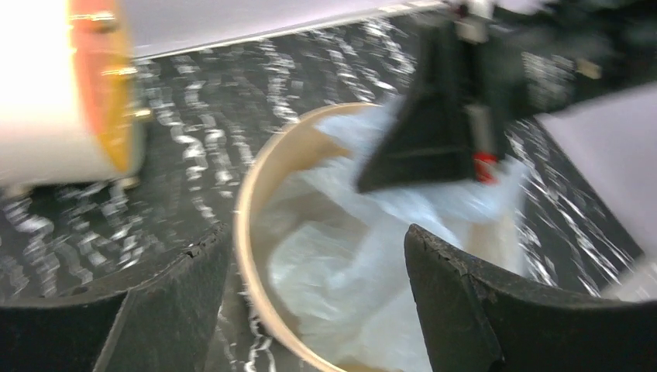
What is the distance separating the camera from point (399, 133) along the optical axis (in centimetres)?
21.7

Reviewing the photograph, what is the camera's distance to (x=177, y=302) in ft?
0.308

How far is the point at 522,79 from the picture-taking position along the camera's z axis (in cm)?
17.5

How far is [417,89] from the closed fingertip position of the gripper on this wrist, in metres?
0.107

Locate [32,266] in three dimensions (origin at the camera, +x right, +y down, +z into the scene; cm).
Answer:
(-35.5, 9.5, 40.4)

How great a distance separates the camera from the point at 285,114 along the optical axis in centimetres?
58.5

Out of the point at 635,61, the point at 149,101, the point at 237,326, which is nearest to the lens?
the point at 635,61

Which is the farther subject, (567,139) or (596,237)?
(567,139)

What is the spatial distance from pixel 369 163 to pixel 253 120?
0.375 m

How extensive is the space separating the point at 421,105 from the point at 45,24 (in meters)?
0.302

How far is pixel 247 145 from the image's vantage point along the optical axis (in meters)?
0.544

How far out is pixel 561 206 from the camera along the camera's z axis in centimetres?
65.0

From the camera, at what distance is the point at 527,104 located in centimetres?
18.2

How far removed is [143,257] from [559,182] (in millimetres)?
765

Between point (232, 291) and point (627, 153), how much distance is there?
778mm

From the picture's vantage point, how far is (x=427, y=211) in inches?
9.48

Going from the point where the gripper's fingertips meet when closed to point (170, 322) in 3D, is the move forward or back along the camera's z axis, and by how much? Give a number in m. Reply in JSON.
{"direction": "back", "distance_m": 0.060}

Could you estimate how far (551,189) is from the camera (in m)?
0.663

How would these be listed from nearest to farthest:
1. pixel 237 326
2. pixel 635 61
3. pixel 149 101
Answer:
pixel 635 61
pixel 237 326
pixel 149 101

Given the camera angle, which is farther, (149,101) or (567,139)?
(567,139)

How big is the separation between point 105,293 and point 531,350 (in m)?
0.085

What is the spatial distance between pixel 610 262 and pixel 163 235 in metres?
0.781

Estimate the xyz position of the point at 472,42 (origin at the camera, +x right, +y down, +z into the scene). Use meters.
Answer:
(0.076, -0.074, 0.167)

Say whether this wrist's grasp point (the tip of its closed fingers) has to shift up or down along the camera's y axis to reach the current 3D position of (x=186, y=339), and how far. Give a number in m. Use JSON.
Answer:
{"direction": "down", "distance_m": 0.027}

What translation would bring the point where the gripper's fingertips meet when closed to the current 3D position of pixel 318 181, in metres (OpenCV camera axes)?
(-0.001, -0.025, 0.160)

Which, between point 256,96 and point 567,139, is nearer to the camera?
point 256,96

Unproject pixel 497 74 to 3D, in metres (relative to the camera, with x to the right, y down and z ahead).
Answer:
(0.089, -0.058, 0.169)
